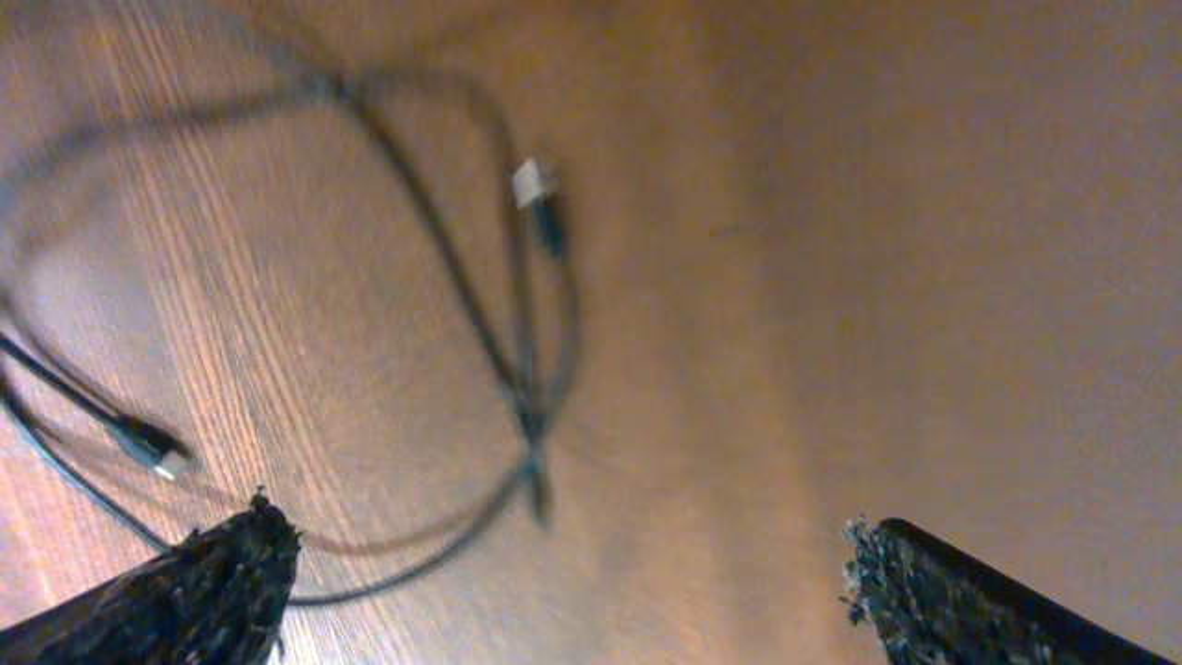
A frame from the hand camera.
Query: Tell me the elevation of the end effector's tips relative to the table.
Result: 5.2 in
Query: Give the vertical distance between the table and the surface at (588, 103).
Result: 0.0 in
